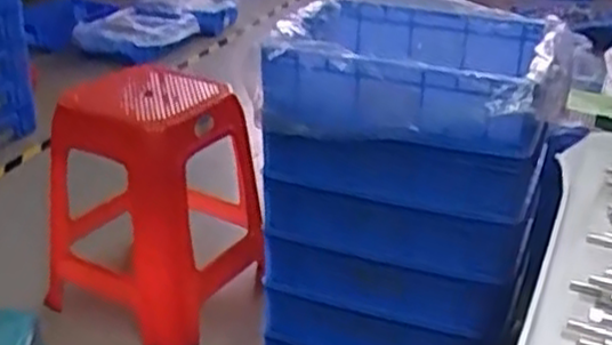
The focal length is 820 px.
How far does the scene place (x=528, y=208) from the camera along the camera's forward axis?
48.10 inches

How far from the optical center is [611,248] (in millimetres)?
667

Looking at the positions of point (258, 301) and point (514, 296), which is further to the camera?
point (258, 301)

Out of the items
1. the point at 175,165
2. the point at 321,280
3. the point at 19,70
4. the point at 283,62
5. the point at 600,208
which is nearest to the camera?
the point at 600,208

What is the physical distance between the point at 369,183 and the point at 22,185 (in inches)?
63.53

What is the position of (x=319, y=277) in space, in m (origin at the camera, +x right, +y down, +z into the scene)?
(0.022, 0.171, 1.342)

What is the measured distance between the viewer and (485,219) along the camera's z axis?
119.4 cm

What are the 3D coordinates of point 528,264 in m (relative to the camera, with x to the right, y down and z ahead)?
(0.349, 0.145, 1.281)

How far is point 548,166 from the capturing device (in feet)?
4.849

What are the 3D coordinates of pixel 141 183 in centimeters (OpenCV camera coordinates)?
(-33.4, 2.2, 167.4)

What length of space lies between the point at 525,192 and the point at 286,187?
0.377m

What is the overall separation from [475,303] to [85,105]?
2.935ft

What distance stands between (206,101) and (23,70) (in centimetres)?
113.6

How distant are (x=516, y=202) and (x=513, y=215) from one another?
21 mm

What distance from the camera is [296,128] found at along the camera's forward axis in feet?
4.100

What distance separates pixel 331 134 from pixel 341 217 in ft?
0.447

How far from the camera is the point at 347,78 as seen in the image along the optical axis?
1.204 metres

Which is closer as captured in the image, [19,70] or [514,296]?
[514,296]

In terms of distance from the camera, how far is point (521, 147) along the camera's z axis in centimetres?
111.9

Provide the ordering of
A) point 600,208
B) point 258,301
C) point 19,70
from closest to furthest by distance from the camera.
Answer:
point 600,208 → point 258,301 → point 19,70

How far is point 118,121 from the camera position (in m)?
1.643

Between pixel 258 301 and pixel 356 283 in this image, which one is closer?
pixel 356 283

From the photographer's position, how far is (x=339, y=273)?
1.324 meters
